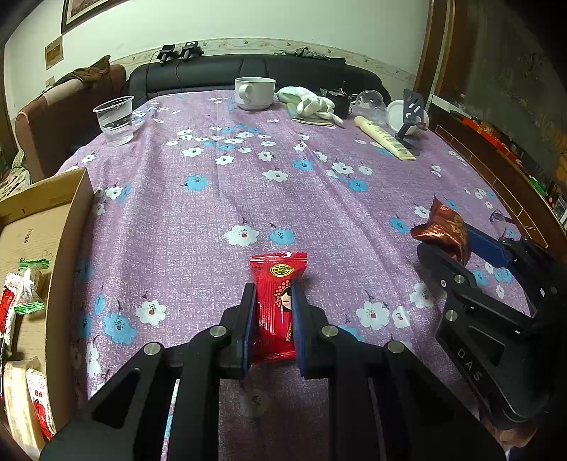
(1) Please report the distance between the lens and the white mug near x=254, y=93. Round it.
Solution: About 0.37 meters from the camera.
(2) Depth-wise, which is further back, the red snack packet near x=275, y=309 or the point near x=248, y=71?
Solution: The point near x=248, y=71 sits farther back.
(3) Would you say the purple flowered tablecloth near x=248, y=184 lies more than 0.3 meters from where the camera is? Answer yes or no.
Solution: No
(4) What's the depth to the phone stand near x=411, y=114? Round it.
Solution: Estimated at 0.32 meters.
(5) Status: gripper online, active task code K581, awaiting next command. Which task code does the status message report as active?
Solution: Task code K581.
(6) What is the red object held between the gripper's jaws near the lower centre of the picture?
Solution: It is a small item in a shiny red wrapper.
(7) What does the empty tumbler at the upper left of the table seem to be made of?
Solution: It seems to be made of clear glass or transparent plastic.
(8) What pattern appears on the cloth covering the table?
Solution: The cloth has a pattern of white and blue flowers.
